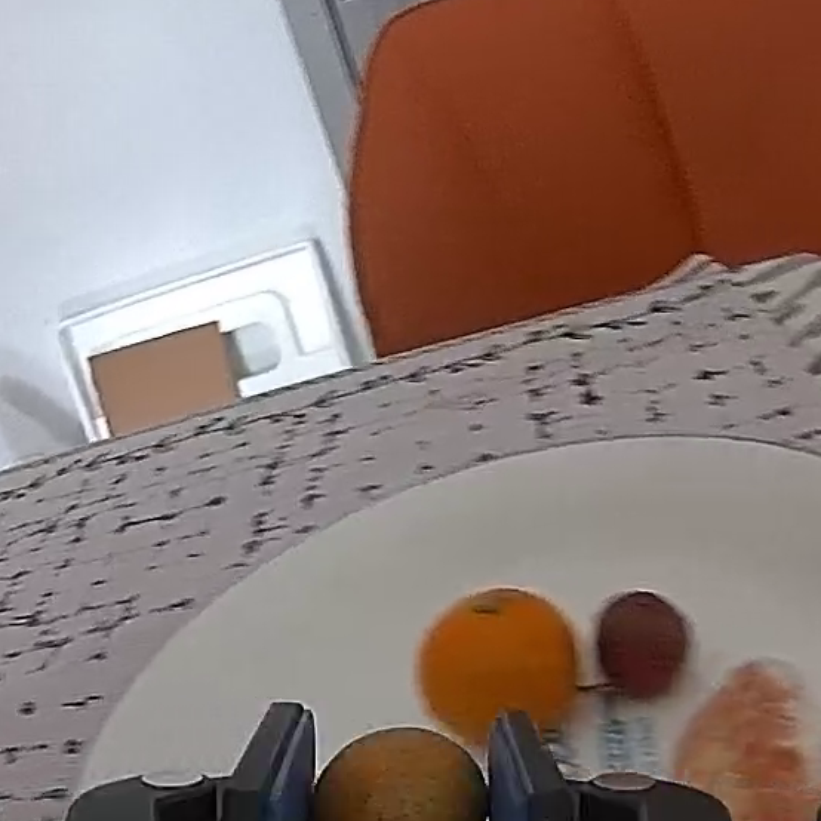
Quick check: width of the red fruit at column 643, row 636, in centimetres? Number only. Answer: 2.2
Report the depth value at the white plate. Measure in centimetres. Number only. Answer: 25.9
